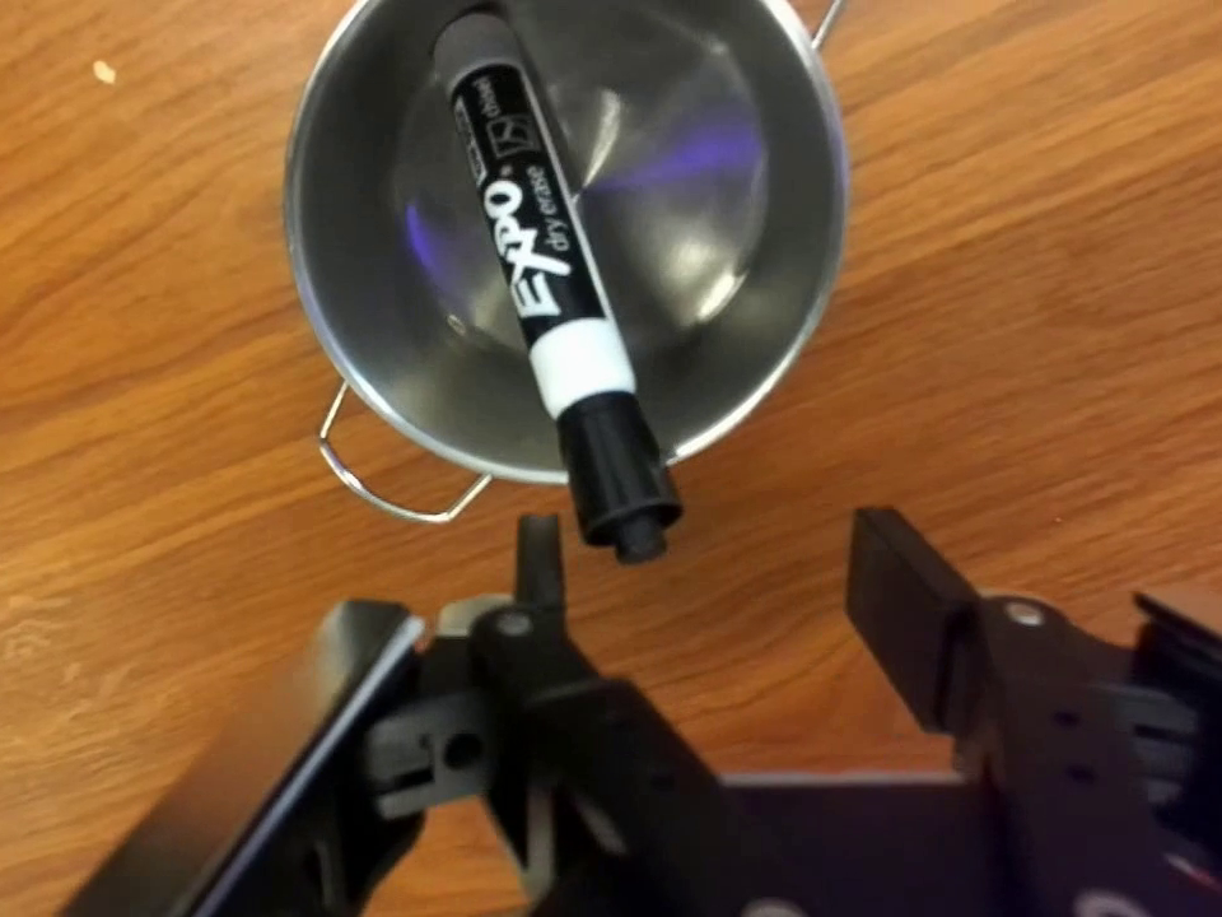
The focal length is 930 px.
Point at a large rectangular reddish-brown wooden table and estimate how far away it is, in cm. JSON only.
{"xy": [1081, 317], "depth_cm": 22.8}
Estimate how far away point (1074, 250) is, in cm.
22.2
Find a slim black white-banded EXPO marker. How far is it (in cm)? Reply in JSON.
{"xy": [542, 247], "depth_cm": 17.9}
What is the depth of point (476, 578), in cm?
27.2
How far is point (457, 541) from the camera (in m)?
0.268
